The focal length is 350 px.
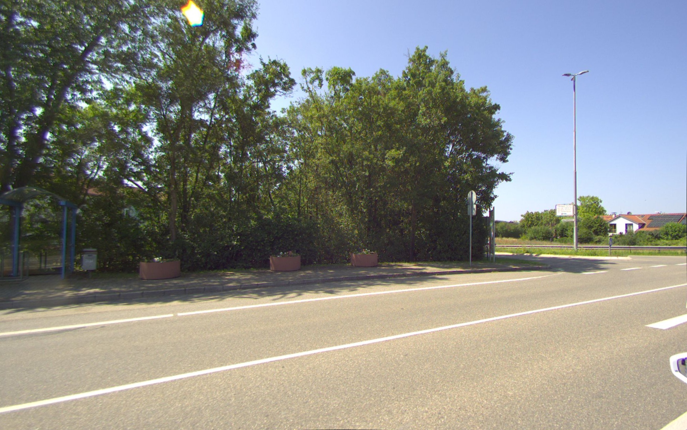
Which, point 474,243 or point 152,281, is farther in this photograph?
point 474,243

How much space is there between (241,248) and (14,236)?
7313mm

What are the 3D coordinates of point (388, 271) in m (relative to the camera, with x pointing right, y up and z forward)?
(1.58, -1.89, 13.01)

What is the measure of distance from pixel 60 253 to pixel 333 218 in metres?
11.0

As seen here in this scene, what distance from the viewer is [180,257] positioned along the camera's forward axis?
532 inches

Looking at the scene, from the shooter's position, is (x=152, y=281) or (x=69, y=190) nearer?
(x=152, y=281)

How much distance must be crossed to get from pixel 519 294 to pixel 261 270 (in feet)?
27.4

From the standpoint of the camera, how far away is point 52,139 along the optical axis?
1224 centimetres

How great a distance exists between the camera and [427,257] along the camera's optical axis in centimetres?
1942

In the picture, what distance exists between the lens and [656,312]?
6333 millimetres

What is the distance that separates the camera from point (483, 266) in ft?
49.7

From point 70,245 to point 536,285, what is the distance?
49.9 ft

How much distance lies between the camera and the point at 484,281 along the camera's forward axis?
10714mm

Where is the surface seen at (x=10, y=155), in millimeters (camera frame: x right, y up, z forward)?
(-10407, 1852, 10918)

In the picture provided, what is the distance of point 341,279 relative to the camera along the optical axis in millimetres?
11553

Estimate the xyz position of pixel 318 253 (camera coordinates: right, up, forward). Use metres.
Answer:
(-1.35, -1.71, 17.48)

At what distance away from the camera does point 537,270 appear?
14111 millimetres

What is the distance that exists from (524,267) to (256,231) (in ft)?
37.7

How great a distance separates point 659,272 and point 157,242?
1950 cm

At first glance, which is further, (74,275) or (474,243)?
(474,243)

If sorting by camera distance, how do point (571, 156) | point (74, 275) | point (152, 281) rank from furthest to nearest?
point (571, 156), point (74, 275), point (152, 281)

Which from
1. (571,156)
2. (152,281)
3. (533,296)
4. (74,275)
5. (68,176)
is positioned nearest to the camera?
(533,296)

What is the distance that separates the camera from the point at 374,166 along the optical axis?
16.6m
